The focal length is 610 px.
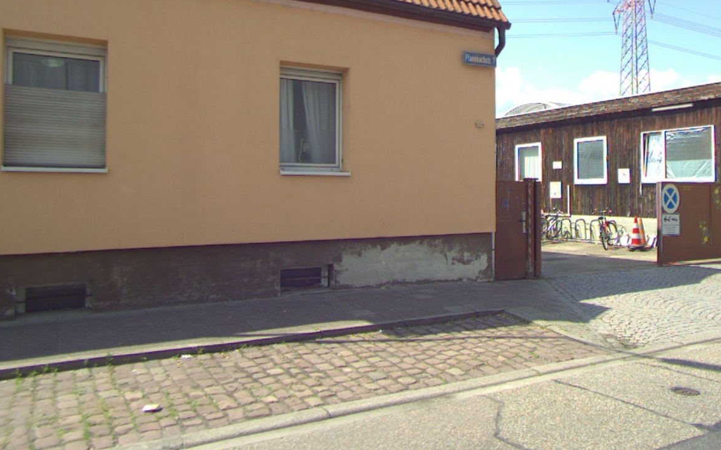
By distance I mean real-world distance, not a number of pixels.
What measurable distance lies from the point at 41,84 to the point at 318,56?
3359 mm

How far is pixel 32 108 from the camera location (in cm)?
718

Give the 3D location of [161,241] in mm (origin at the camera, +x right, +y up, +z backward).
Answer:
(-2374, -173, -7621)

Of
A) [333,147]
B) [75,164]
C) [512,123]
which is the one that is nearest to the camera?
[75,164]

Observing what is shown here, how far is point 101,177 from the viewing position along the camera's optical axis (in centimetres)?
727

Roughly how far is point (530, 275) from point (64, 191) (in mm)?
6979

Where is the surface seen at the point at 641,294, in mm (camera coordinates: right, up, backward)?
(4014, -961, -8500)

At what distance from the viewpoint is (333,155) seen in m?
8.88

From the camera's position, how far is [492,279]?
384 inches

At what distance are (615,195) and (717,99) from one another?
4015 millimetres

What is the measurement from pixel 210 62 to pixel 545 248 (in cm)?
1042

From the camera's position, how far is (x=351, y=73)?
8580 mm

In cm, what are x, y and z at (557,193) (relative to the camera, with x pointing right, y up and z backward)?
(651, 100, -1961)

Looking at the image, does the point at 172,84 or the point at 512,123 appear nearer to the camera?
the point at 172,84

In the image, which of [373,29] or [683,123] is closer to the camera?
[373,29]

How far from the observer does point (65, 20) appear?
275 inches

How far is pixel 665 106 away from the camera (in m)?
15.8

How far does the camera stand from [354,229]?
8.75 meters

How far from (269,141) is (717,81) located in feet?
39.6

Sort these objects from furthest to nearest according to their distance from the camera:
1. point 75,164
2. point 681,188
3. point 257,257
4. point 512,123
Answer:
point 512,123 > point 681,188 > point 257,257 > point 75,164

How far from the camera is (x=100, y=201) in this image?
24.0 ft

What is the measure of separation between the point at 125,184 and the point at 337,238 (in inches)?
111

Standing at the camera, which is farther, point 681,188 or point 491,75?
point 681,188
